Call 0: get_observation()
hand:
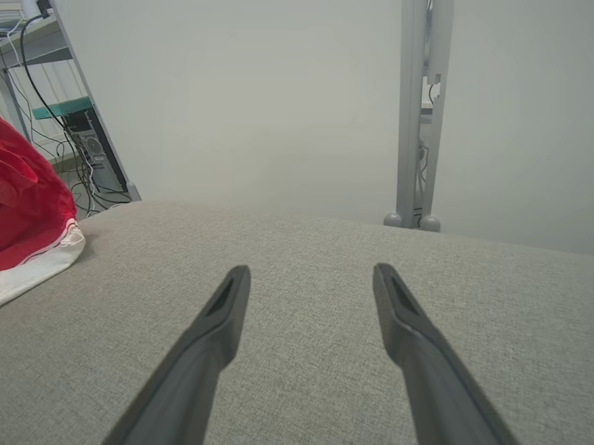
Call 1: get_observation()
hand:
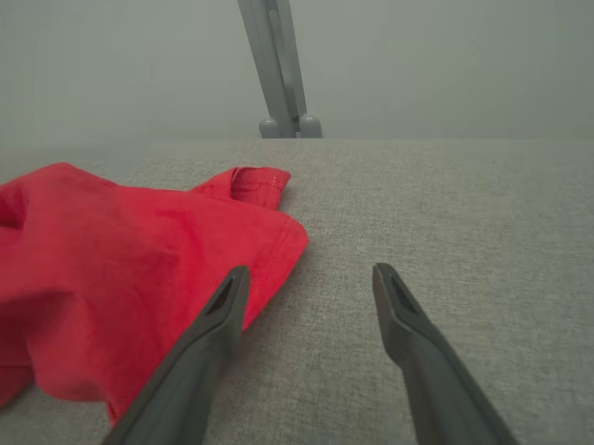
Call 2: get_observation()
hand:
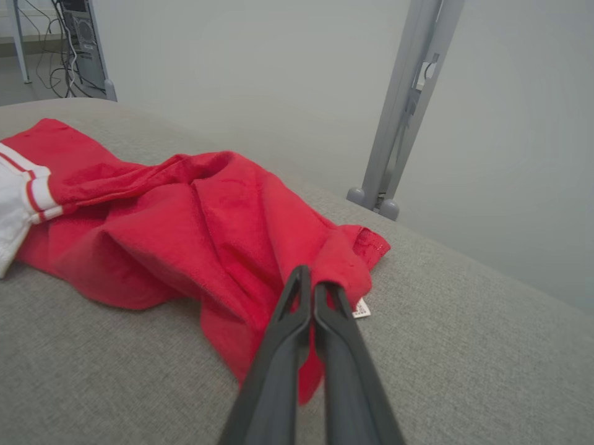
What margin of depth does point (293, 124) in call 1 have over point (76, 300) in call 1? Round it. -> 51 cm.
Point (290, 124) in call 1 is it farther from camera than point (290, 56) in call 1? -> Yes.
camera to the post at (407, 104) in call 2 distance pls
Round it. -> 54 cm.
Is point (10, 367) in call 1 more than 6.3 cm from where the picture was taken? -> Yes.
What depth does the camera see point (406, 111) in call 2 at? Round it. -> 55 cm.
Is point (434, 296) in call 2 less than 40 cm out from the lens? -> Yes.
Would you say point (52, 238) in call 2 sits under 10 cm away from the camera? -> No.
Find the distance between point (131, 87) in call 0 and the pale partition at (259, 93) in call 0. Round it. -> 44 cm.
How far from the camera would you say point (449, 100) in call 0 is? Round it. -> 53 cm.
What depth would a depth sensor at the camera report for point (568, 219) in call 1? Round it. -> 17 cm.
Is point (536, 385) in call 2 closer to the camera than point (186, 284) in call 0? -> Yes.
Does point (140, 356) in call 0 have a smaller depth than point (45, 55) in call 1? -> Yes.
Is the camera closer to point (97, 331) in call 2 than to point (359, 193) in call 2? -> Yes.
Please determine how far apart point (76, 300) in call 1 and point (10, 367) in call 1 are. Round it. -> 8 cm.
